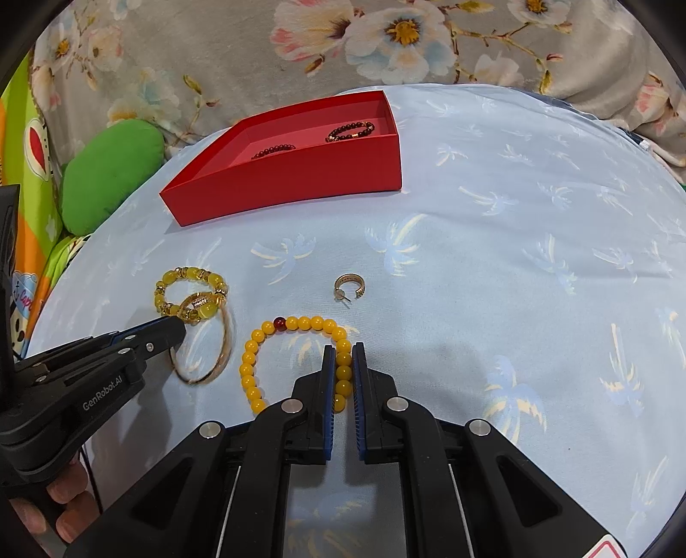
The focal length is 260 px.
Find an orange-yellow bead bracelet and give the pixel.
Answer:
[248, 368]

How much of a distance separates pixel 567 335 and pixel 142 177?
0.758m

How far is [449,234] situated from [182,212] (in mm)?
254

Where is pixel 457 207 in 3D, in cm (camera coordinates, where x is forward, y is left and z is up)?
(18.3, -8.5, 6.1)

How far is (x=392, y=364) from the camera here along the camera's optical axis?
121 mm

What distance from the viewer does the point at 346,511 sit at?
81 mm

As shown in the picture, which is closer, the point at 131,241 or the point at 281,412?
the point at 281,412

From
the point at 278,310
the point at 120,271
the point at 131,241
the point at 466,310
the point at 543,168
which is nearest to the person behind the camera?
the point at 466,310

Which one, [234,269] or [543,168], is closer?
[234,269]

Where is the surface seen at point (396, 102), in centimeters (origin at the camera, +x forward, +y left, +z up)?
(35.3, -8.5, 30.5)

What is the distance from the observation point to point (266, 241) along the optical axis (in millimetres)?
196

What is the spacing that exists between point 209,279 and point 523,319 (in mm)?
205

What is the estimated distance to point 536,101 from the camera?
31.8 cm

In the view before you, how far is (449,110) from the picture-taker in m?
0.321

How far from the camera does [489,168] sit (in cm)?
21.6

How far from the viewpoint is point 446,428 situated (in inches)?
2.87

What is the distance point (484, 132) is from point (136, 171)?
2.325 ft

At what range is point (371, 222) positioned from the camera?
0.183m

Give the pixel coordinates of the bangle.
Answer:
[225, 344]

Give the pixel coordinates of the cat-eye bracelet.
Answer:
(169, 277)

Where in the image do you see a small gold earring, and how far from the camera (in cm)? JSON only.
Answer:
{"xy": [348, 278], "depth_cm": 15.6}
